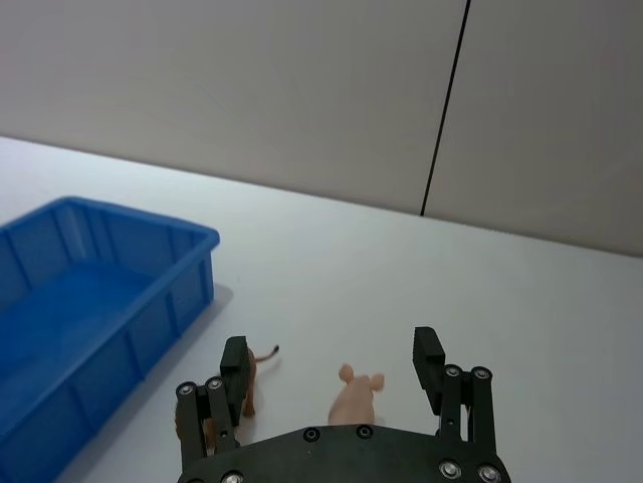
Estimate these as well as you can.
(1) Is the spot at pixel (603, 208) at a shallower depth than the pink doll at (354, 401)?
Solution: No
